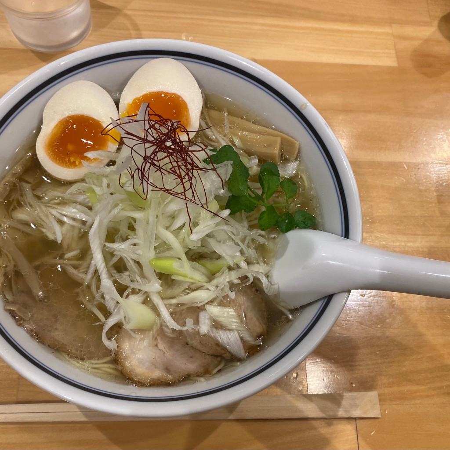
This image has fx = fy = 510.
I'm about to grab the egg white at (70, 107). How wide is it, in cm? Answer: 4 cm
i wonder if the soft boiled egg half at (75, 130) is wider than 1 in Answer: yes
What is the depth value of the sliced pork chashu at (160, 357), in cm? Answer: 25 cm
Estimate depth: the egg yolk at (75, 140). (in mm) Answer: 276 mm
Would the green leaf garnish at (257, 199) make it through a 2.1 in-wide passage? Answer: yes
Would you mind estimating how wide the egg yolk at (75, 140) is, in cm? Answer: 3 cm
